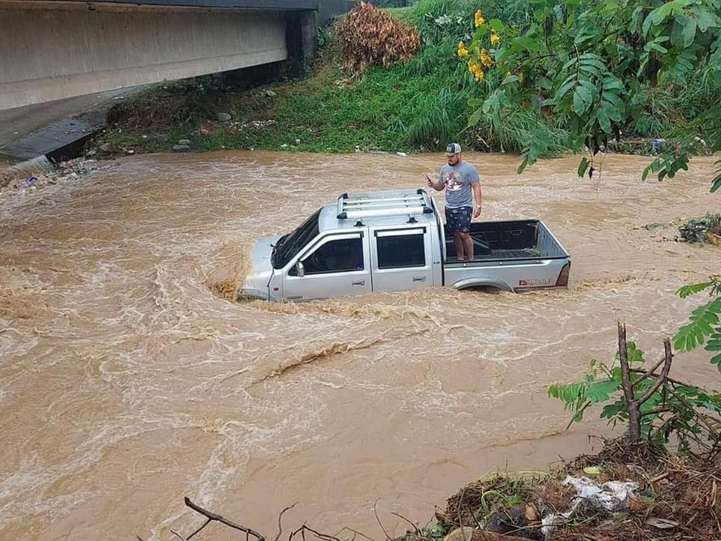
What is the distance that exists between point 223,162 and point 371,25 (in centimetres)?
926

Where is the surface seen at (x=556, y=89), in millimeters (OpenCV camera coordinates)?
(1036, -957, 3598)

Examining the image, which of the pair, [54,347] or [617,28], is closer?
[617,28]

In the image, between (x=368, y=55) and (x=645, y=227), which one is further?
(x=368, y=55)

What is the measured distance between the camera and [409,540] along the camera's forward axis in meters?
2.83

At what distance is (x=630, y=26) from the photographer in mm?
3092

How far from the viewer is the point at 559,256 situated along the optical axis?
8.12m

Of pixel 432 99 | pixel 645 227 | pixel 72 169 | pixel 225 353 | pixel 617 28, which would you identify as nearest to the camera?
pixel 617 28

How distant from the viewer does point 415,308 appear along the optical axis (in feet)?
26.8

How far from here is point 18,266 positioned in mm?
10508

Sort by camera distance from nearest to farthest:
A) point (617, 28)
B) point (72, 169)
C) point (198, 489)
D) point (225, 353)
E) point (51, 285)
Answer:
point (617, 28) < point (198, 489) < point (225, 353) < point (51, 285) < point (72, 169)

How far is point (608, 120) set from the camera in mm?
3139

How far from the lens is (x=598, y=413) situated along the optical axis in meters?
6.34

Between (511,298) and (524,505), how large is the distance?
18.2 ft

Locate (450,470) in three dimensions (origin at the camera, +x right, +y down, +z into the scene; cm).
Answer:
(76, 168, 568)

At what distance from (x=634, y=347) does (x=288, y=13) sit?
69.4 feet

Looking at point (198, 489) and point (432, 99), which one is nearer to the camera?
point (198, 489)

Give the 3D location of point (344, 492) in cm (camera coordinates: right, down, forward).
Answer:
(-13, 180, 551)

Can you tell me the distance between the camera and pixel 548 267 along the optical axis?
8.09m

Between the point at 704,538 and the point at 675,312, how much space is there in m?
6.67

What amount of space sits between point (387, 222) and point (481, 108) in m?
4.42

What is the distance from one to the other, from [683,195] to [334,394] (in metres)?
10.5

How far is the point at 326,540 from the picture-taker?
3664 mm
